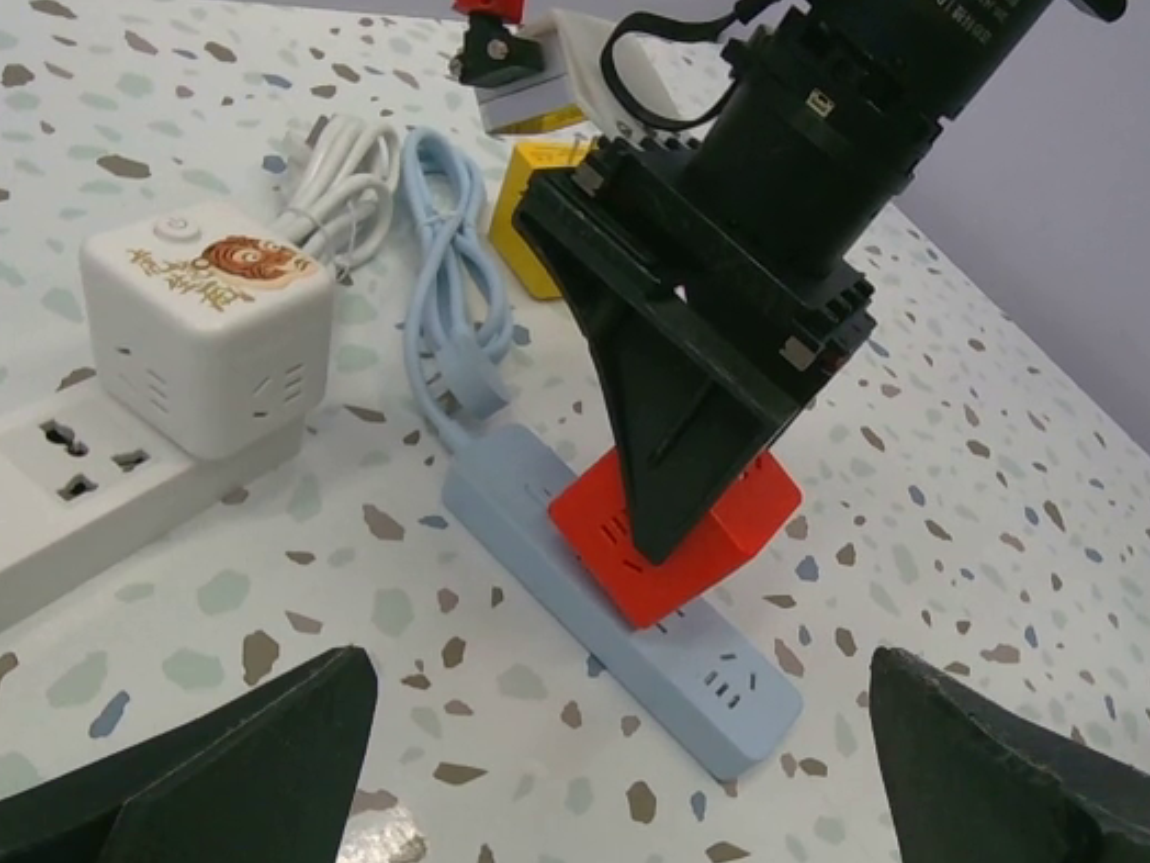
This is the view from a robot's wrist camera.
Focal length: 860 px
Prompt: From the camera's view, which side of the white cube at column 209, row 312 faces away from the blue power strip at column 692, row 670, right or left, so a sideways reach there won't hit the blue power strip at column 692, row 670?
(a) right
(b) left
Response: b

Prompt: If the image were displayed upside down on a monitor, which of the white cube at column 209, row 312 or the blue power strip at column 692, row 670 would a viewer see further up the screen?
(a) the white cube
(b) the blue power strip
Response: b

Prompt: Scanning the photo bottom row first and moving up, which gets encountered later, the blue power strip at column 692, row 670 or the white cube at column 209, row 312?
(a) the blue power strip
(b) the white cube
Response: b

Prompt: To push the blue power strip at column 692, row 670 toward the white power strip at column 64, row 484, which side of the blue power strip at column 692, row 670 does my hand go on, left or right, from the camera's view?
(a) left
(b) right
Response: b

